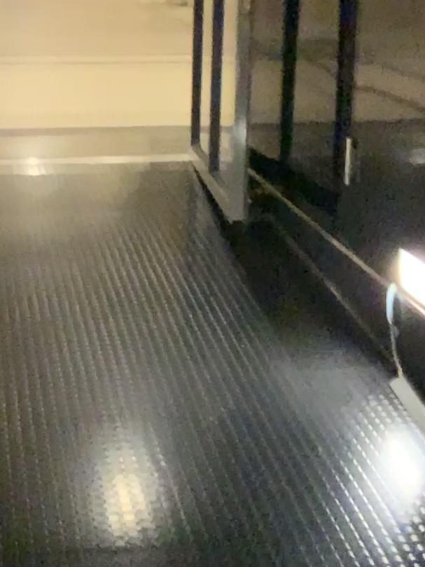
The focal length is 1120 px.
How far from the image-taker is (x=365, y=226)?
3.87 meters

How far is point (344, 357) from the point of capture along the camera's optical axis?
3.63 m

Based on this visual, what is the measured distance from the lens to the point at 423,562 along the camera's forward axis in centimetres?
258

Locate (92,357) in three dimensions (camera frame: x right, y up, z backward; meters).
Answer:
(-0.37, -0.23, -3.49)

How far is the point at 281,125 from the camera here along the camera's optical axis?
433cm

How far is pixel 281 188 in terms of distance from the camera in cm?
436

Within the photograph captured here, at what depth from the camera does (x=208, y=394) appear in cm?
330

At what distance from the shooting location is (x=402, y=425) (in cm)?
317

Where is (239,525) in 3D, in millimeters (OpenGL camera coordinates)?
(63, -562, -2676)

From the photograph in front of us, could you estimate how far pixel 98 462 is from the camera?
9.52ft

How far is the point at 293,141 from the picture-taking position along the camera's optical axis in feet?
14.2
